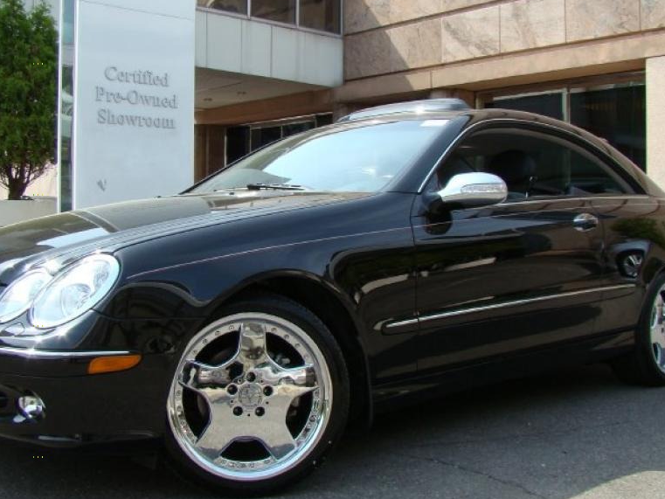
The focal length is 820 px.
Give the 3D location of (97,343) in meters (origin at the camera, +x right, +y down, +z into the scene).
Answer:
(-0.75, 0.30, 2.61)

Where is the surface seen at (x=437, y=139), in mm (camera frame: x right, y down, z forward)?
(485, -510, 3801)

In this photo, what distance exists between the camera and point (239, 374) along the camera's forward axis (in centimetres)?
289

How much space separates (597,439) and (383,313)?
1270mm

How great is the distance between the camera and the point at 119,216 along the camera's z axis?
11.0 ft

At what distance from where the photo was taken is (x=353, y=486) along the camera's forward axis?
3.10 m

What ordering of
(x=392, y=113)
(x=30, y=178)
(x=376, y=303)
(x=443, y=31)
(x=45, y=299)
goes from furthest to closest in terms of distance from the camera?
(x=443, y=31)
(x=30, y=178)
(x=392, y=113)
(x=376, y=303)
(x=45, y=299)

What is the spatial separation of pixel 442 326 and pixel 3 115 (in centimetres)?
945

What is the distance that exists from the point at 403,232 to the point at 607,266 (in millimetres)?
1477

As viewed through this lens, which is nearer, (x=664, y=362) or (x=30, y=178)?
(x=664, y=362)

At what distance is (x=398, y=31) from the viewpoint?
1868cm

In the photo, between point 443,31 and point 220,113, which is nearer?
point 443,31

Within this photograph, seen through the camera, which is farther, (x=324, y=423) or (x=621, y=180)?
(x=621, y=180)

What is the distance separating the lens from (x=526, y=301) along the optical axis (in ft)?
12.4

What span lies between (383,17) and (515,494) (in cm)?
1713

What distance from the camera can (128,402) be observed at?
266 centimetres

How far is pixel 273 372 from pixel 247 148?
73.7 feet

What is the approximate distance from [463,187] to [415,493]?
1249 mm

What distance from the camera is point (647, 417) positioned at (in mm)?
4136

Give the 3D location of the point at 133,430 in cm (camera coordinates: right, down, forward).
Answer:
(-65, 59, 268)

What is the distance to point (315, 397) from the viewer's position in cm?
303

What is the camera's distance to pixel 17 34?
1151 centimetres

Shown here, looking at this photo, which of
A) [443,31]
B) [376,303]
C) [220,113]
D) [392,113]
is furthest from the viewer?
[220,113]
